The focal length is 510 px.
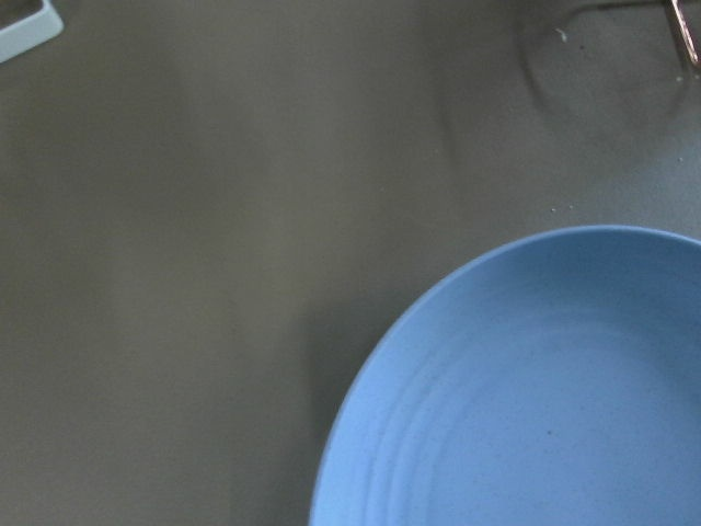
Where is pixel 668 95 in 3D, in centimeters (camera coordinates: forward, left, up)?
(24.1, -15.1, 8.1)

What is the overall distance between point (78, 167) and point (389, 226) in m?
0.131

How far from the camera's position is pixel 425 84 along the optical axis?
231mm

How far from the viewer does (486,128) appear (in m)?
0.229

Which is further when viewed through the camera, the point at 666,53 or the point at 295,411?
the point at 666,53

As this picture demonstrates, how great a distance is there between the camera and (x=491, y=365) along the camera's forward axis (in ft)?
0.675

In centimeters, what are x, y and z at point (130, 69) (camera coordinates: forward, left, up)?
(21.9, 9.5, 8.5)

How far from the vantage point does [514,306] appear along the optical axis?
0.207 metres

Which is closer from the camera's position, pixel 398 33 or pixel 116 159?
pixel 116 159

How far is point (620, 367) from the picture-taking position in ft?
0.696

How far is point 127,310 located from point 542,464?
0.175 metres

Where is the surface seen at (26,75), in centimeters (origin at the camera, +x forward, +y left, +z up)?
(21.4, 13.7, 8.1)

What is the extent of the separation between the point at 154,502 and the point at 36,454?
0.047 metres

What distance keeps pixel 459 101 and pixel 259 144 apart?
0.092m

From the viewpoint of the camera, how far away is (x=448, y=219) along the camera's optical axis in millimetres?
220

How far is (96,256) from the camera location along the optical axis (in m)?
0.203

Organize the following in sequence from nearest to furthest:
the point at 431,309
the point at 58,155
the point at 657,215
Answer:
the point at 431,309 → the point at 58,155 → the point at 657,215

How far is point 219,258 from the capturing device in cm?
20.8

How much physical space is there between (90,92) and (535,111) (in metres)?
0.196

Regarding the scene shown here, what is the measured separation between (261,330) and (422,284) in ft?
0.227

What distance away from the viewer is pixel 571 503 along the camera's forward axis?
0.199 metres

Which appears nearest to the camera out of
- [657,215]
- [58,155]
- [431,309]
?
[431,309]
